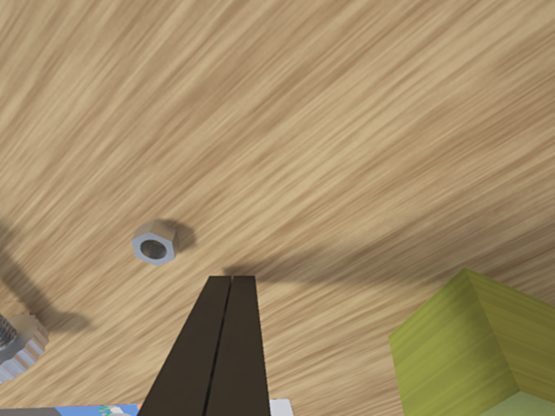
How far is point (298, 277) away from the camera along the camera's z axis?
0.107 metres

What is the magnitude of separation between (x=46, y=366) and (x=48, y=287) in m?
0.043

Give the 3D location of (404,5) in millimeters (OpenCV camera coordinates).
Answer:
(21, -34, 67)

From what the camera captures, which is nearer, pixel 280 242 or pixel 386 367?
pixel 280 242

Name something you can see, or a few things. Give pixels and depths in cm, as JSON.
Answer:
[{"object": "block", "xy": [476, 352], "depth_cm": 8.8}, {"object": "nut", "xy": [154, 250], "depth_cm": 10.1}]

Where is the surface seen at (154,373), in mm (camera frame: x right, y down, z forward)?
(-42, 57, 138)

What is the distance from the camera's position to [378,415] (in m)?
0.147

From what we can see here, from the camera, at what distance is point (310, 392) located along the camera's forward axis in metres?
0.140

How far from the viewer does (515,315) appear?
9.5 centimetres

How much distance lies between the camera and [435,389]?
3.71 inches

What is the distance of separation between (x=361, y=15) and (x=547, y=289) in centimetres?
8.6

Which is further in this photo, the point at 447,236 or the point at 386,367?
the point at 386,367

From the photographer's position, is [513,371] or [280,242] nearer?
[513,371]

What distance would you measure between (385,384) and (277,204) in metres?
0.081

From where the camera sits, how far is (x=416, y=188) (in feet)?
0.290

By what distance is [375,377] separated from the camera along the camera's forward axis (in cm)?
13.3

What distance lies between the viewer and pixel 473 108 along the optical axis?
7.7 cm

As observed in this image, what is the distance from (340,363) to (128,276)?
2.79 inches
